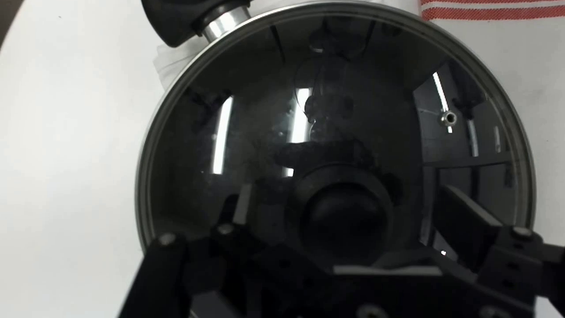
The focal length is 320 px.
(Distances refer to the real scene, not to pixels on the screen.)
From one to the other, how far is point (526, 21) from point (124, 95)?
0.382 meters

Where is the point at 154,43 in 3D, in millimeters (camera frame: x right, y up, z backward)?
(-125, 114, -315)

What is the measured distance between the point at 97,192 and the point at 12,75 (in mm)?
142

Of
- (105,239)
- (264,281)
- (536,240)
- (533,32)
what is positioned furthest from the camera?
(105,239)

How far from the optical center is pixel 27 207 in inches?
13.21

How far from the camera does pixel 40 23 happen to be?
0.316 metres

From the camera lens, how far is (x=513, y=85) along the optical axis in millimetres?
298

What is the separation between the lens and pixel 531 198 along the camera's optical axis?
0.665ft

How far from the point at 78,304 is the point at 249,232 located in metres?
0.331

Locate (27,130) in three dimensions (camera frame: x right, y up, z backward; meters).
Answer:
(-0.259, 0.030, -0.328)

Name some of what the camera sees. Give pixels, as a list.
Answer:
- lid (256, 119)

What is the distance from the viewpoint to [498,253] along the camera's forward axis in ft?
0.322

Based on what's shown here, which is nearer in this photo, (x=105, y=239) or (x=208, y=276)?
(x=208, y=276)

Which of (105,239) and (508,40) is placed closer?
(508,40)

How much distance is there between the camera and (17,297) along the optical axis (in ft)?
1.129

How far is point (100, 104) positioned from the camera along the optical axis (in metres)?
0.323

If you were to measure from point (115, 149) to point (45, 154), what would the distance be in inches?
2.85

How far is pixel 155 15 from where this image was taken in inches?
7.76
